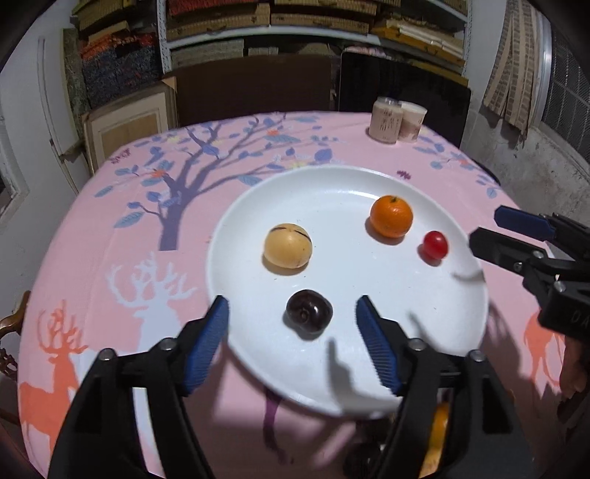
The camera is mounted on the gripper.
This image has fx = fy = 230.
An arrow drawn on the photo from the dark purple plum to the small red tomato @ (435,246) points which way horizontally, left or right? right
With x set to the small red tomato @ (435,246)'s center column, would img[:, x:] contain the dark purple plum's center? no
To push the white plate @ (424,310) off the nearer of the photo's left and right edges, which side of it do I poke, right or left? left
